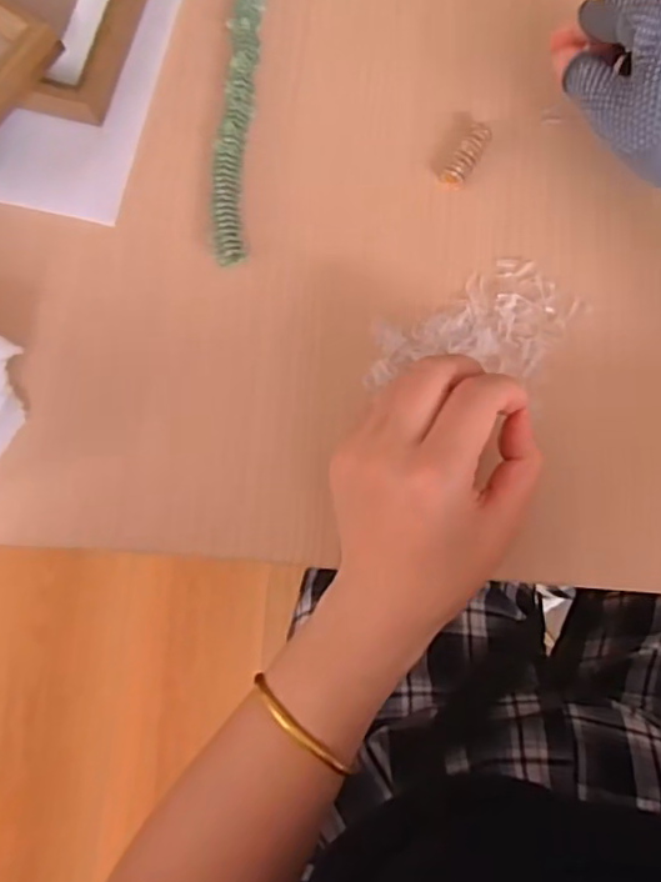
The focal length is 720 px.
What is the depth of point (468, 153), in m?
0.395
